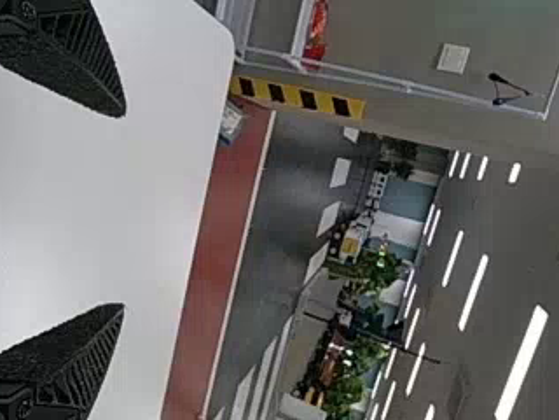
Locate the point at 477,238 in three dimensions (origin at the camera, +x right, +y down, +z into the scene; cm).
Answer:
(353.0, 51.2, 675.0)

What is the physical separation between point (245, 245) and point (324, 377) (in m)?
8.008

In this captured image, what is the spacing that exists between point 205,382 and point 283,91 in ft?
8.438

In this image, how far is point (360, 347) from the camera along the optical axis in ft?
33.207

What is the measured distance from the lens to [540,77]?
69.04 inches

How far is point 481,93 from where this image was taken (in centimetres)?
183.7

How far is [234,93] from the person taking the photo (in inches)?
90.75

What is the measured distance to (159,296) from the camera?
534mm

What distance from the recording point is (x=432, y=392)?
6.688 m

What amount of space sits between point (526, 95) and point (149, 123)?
1852 mm

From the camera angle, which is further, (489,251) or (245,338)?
(489,251)

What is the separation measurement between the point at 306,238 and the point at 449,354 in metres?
3.194

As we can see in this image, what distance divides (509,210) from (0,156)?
6374 mm

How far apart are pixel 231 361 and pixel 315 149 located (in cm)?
270.3

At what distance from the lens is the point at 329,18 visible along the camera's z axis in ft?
6.698

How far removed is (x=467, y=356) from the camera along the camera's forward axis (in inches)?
218.39

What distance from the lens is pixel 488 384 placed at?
14.822 ft

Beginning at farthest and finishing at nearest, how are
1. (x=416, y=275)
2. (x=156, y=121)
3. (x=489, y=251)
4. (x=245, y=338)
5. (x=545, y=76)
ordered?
(x=416, y=275) > (x=489, y=251) > (x=245, y=338) > (x=545, y=76) > (x=156, y=121)

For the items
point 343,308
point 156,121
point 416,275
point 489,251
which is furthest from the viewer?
point 416,275

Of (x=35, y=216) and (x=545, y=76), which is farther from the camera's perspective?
(x=545, y=76)

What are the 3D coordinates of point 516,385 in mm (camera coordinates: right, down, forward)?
(2349, 1744, 3753)

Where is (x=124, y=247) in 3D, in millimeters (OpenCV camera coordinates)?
(-177, 43, 429)
